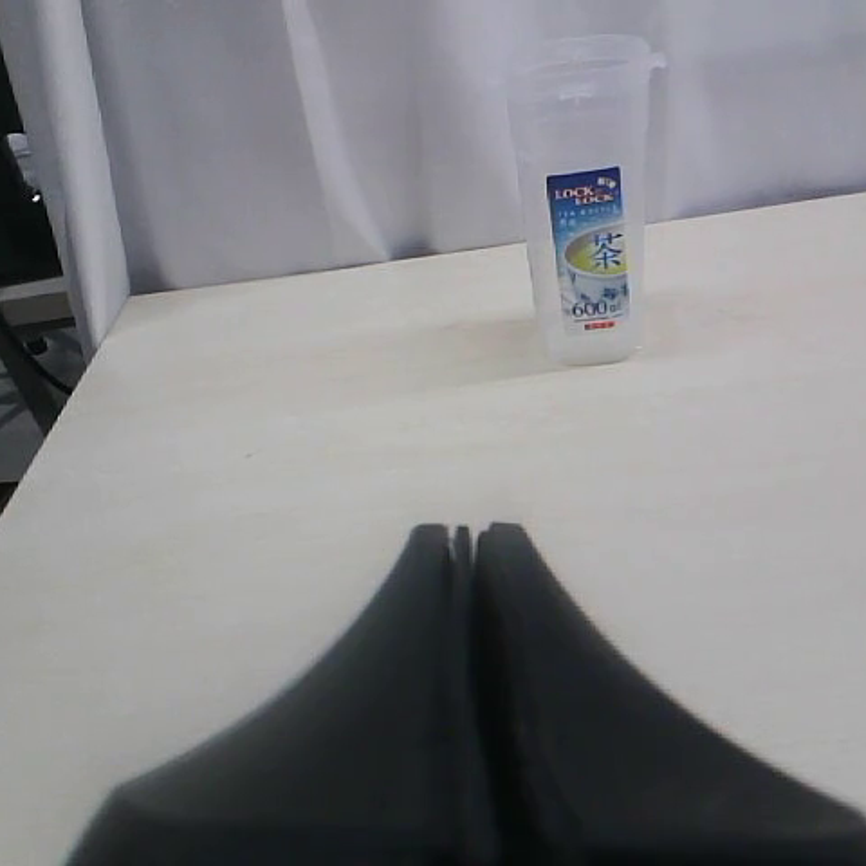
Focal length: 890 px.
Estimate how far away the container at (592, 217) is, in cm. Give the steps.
Real size: about 18.2 cm
Edge pixels: (565, 363), (589, 39)
Apparent size = sqrt((589 - 565)^2 + (363 - 39)^2) = 325 px
Depth = focal length * real size / apparent size = 890 * 18.2 / 325 = 49.8 cm
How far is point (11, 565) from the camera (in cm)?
43.0
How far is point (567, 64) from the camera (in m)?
0.49
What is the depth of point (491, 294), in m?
0.61
